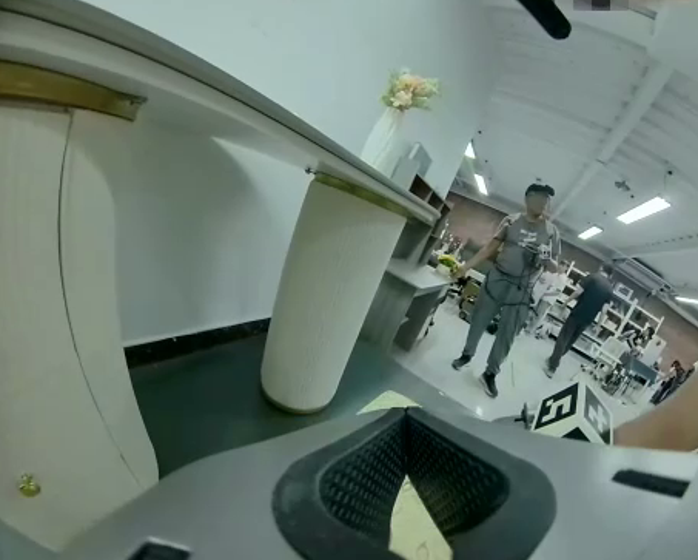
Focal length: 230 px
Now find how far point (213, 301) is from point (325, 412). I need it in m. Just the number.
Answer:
0.58
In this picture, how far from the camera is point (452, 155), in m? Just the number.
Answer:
1.71
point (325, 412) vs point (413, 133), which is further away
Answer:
point (413, 133)
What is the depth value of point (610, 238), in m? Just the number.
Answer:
3.18
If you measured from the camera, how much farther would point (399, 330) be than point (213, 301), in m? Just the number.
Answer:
1.14
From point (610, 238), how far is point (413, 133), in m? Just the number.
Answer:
5.75
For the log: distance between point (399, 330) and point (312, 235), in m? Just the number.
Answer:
1.61
